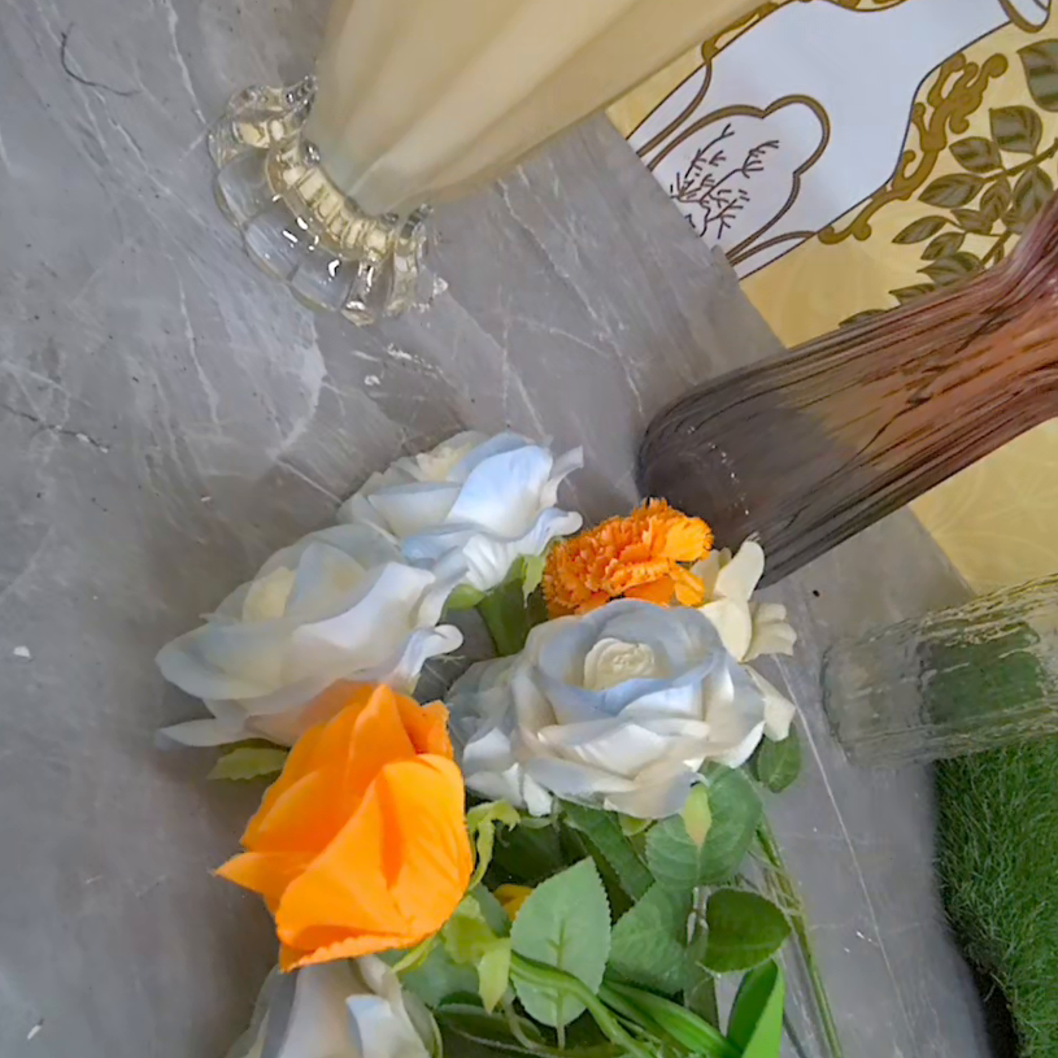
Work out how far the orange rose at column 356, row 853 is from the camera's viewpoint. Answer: 0.200 m.
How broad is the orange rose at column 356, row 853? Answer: 0.054 m.
